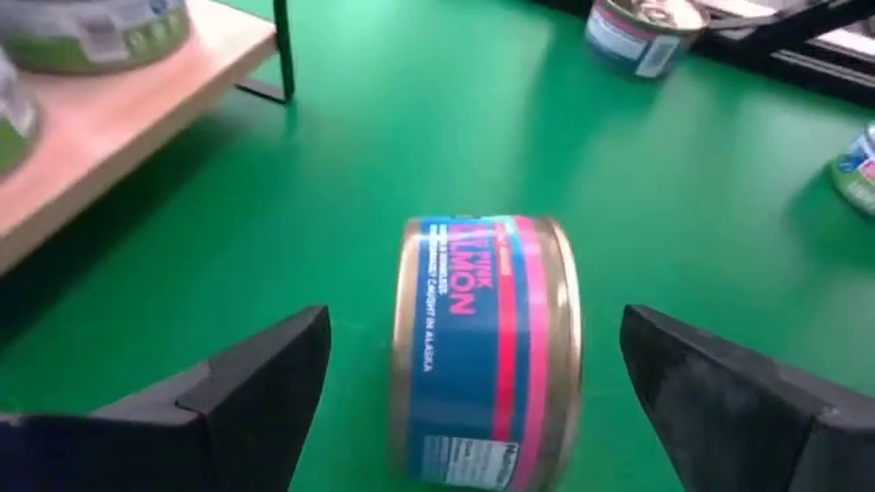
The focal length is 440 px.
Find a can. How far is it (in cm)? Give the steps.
Position in the image: (488, 347)
Edge pixels: (391, 353), (581, 353)
Size in pixels = 581 − 391 = 190 px
True size ≈ 4.4 cm
Distance from the camera = focal length × true size / size in pixels = 440 × 4.4 / 190 = 10.2 cm
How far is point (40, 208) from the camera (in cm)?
14.5
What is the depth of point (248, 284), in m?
0.188
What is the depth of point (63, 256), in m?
0.183
